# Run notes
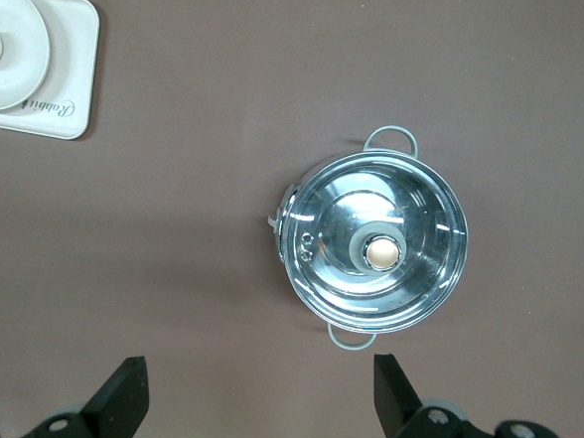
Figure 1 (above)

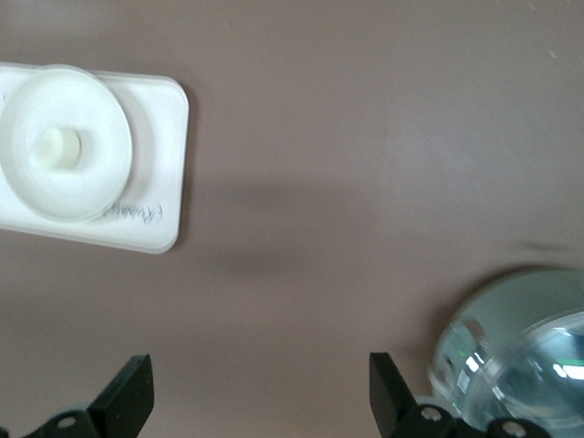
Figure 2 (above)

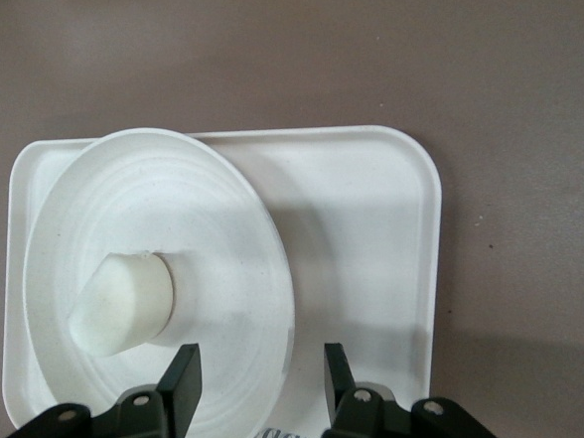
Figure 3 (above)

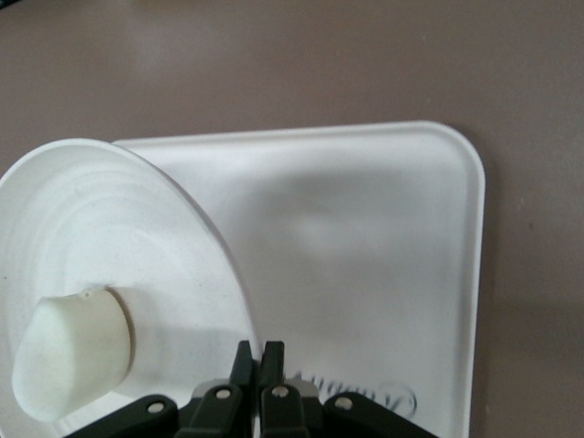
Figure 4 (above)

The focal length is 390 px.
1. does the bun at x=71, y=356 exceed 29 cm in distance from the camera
No.
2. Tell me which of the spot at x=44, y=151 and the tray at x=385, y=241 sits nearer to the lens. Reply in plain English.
That's the spot at x=44, y=151.
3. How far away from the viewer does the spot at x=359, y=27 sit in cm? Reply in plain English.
The camera is 23.1 cm from the spot at x=359, y=27.
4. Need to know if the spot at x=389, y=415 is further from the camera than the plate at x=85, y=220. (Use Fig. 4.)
No.
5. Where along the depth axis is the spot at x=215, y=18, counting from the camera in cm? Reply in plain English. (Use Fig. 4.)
27.8 cm or so.
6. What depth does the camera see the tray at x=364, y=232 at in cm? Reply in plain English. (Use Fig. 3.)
Its depth is about 19.7 cm.
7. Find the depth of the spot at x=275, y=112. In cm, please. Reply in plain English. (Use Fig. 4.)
Looks like 26.2 cm.
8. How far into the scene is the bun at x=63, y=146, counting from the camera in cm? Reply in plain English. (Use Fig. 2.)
Close to 47.2 cm.
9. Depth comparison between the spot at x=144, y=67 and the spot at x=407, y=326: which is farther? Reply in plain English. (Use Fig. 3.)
The spot at x=144, y=67 is the farther one.
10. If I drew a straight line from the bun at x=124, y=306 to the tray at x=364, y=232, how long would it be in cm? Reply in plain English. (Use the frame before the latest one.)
It's about 13.4 cm.
